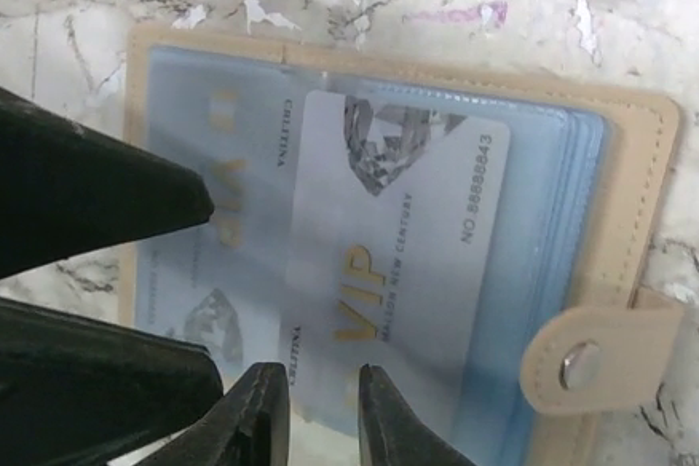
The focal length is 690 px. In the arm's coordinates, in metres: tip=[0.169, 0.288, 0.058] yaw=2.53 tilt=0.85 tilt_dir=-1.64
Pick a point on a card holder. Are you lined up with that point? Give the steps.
Card holder: pixel (592, 134)
Going straight down, the gripper lands at: (397, 343)
Error right in the picture ~ 0.046 m
Error up in the picture ~ 0.052 m
Picture right, in the arm's axes = (cos(yaw), sin(yaw)) = (cos(2.53), sin(2.53)) = (-0.819, 0.574)
Picture up, in the arm's axes = (-sin(yaw), cos(yaw)) = (-0.574, -0.819)
Move = error right * picture right + error up * picture up = 0.046 * (-0.819, 0.574) + 0.052 * (-0.574, -0.819) = (-0.068, -0.016) m
New position = tip + move = (0.169, 0.288) + (-0.068, -0.016) = (0.101, 0.272) m
Length of the move = sqrt((-0.068)**2 + (-0.016)**2) = 0.070 m
Lined up (within 0.02 m)? 0.070 >= 0.02, so no
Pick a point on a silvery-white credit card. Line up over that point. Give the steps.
Silvery-white credit card: pixel (382, 254)
Going straight down, the gripper lands at: (397, 343)
Error right in the picture ~ -0.004 m
Error up in the picture ~ 0.023 m
Picture right, in the arm's axes = (cos(yaw), sin(yaw)) = (cos(2.53), sin(2.53)) = (-0.819, 0.574)
Picture up, in the arm's axes = (-sin(yaw), cos(yaw)) = (-0.574, -0.819)
Move = error right * picture right + error up * picture up = -0.004 * (-0.819, 0.574) + 0.023 * (-0.574, -0.819) = (-0.010, -0.021) m
New position = tip + move = (0.169, 0.288) + (-0.010, -0.021) = (0.159, 0.267) m
Length of the move = sqrt((-0.010)**2 + (-0.021)**2) = 0.023 m
Lined up before moving (within 0.02 m)? 0.023 >= 0.02, so no
